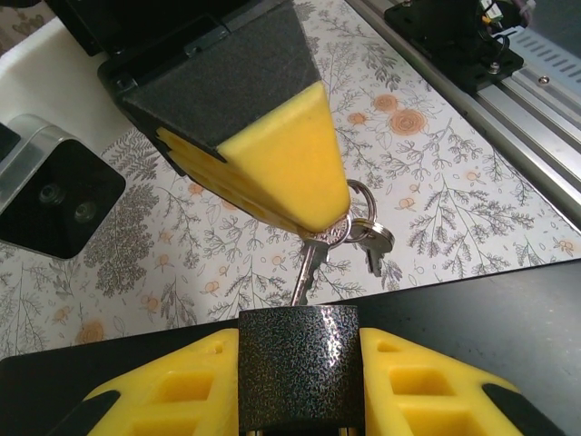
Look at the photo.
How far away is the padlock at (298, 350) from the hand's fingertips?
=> 0.010 m in a straight line.
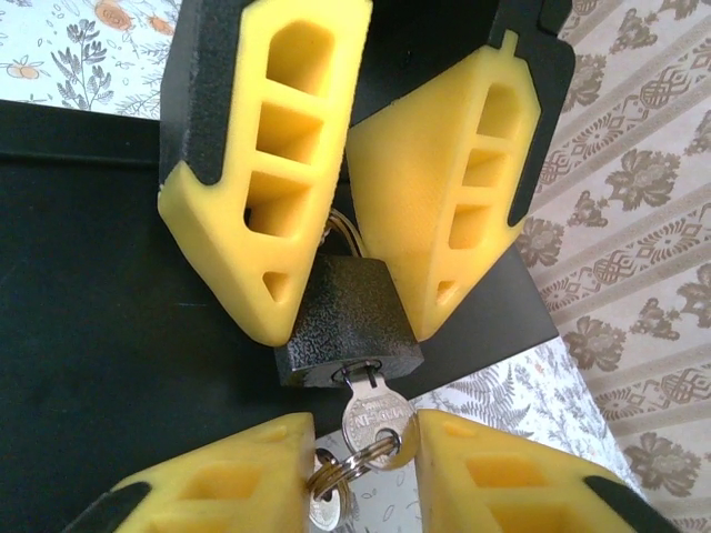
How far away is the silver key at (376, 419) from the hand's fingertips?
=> 0.011 m in a straight line.
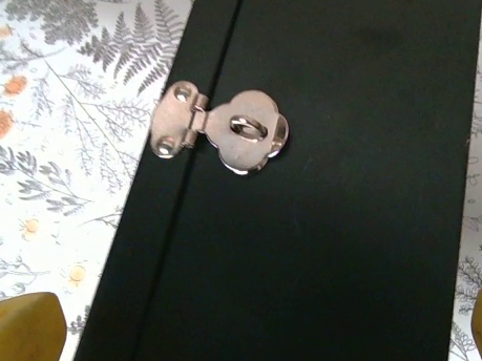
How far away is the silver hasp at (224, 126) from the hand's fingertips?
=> 0.048 m in a straight line.
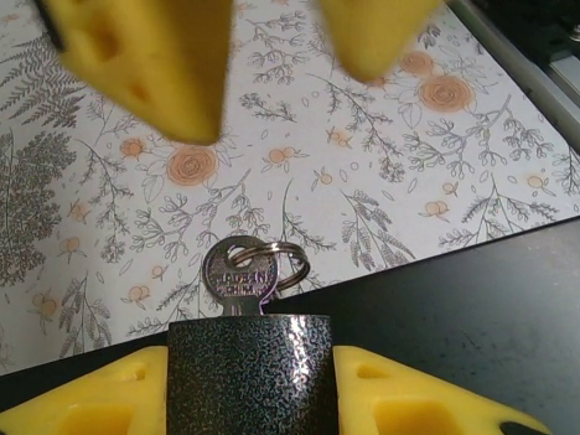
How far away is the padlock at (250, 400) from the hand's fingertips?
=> 0.012 m in a straight line.
